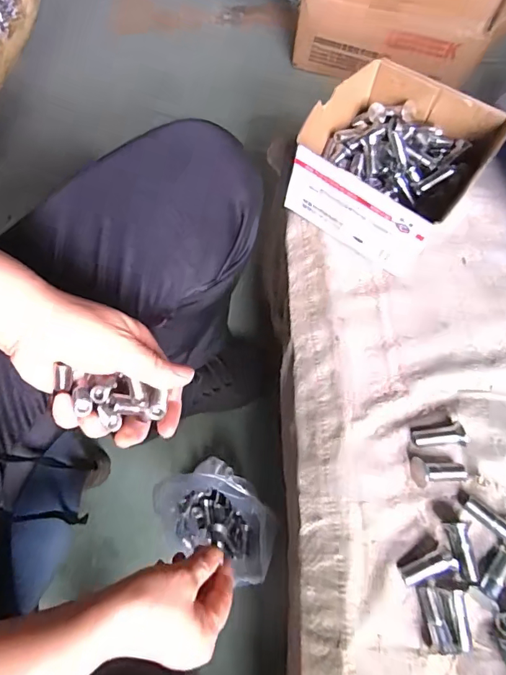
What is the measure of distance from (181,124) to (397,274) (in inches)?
9.11

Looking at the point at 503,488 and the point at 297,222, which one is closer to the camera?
the point at 503,488

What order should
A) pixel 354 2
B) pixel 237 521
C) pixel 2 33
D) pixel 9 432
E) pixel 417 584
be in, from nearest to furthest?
pixel 417 584 < pixel 9 432 < pixel 237 521 < pixel 354 2 < pixel 2 33

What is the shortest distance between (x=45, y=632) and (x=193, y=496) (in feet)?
0.978

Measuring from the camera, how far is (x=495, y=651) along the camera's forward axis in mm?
335

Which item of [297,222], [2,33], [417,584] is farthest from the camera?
[2,33]

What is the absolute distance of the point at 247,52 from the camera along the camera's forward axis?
3.762ft

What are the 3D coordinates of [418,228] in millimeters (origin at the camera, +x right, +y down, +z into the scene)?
(125, -87, 357)

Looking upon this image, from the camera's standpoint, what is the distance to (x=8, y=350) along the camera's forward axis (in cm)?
28.2

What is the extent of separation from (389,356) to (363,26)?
773 millimetres

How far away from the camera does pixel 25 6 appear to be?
3.329 feet

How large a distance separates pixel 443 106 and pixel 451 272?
152 mm

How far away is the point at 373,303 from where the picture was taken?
0.413m

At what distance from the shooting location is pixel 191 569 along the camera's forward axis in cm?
37.5

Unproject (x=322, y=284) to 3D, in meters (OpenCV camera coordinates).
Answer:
(0.060, -0.052, 0.414)

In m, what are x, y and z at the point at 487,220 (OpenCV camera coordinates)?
(0.224, -0.118, 0.457)

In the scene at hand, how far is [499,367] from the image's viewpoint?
399 mm

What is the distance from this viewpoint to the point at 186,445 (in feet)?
2.141

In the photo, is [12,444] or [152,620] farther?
[12,444]

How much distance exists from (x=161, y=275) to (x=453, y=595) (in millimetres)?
288

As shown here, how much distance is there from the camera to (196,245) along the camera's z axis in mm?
342

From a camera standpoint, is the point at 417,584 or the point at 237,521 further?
the point at 237,521

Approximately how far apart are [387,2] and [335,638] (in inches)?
37.74
